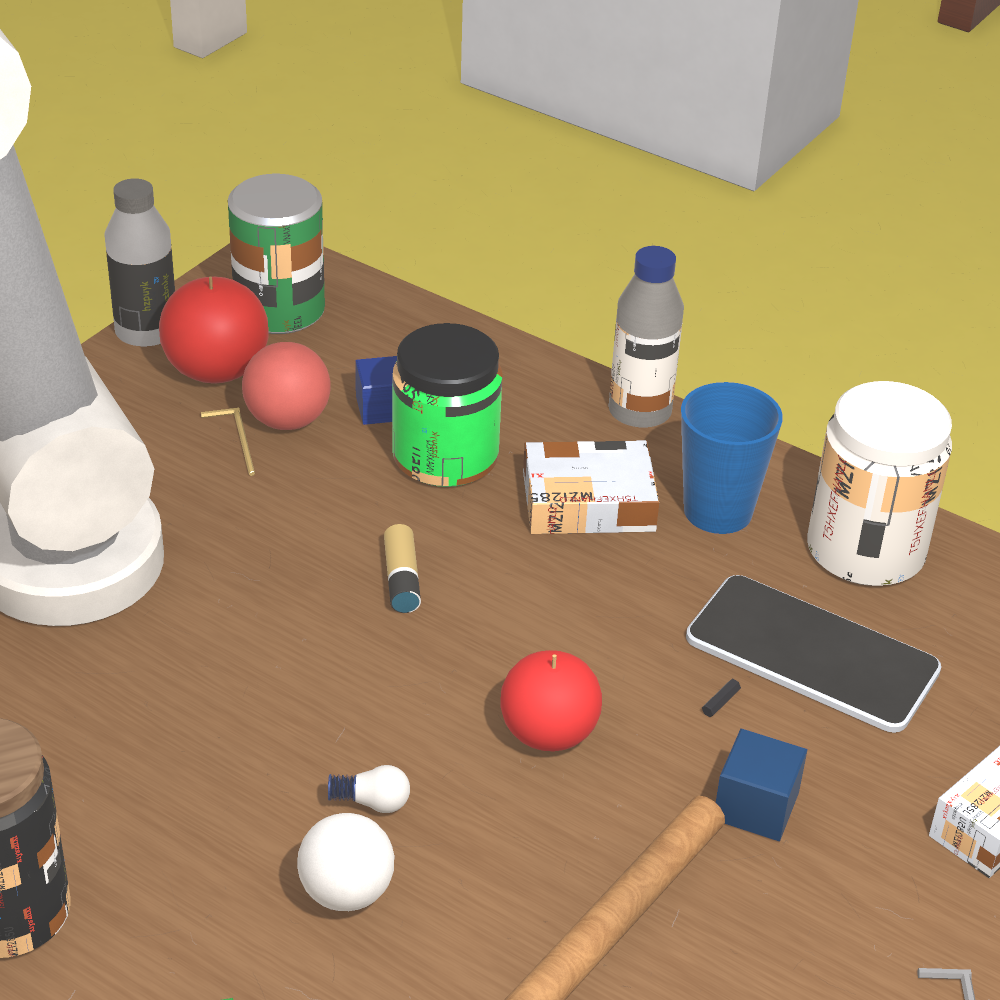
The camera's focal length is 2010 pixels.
Q1. From where this photo was taken, how far away is the hex key at pixel (240, 431)? Reply in plain English.
A1. 5.0 ft.

Q2. How far into the scene is the point at (451, 302), counting from the camera? Reply in plain English.
A2. 5.5 ft.

Q3. Along the viewing direction, how far away is the bottle at pixel (647, 341)? Reply in plain English.
A3. 4.9 ft or so.

Q4. Check whether the distance from the camera to the block at pixel (375, 389) exceeds 9.8 ft.
A4. No.

Q5. Looking at this photo, what's the depth of the point at (859, 628)? Reply in plain English.
A5. Maybe 4.5 ft.

Q6. How far does the point at (759, 817) lie from the point of view of this shot? Reply in plain English.
A6. Estimated at 4.0 ft.

Q7. How much distance separates the camera from the point at (949, 497)? Reply in plain English.
A7. Roughly 8.8 ft.

Q8. If I'm looking through this camera, how far away is the point at (679, 392)? Reply in plain English.
A8. 9.3 ft.

